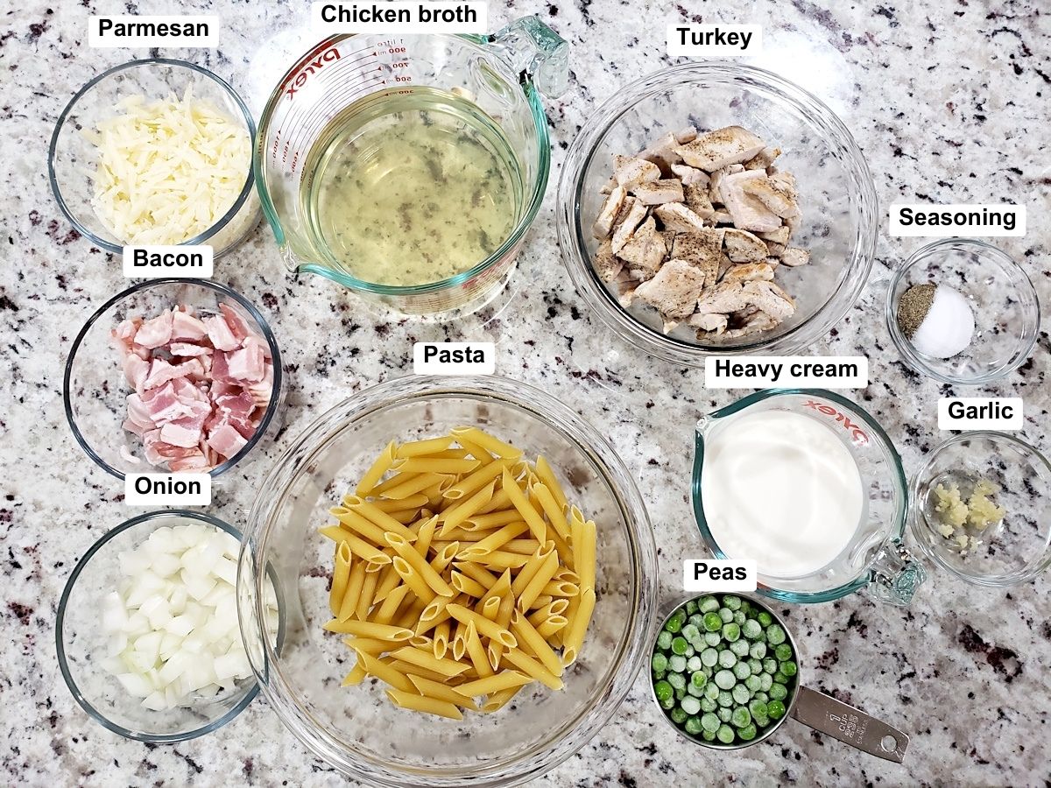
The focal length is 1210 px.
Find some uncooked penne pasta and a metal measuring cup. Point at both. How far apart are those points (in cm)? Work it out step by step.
Uncooked penne pasta: pixel (461, 573), depth ≈ 57.7 cm
Metal measuring cup: pixel (809, 709), depth ≈ 62.8 cm
Gap in the image plane ≈ 19.5 cm
Depth gap = 62.8 − 57.7 = 5.1 cm
Straight-line distance = √(gap in the image plane² + depth gap²) = √(19.5² + 5.1²) = 20.2 cm
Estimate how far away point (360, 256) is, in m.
0.614
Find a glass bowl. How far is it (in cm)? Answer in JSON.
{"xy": [802, 157], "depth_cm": 63.2}
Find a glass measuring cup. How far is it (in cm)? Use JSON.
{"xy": [373, 95], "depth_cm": 61.3}
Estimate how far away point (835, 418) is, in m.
0.612
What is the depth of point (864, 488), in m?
0.617
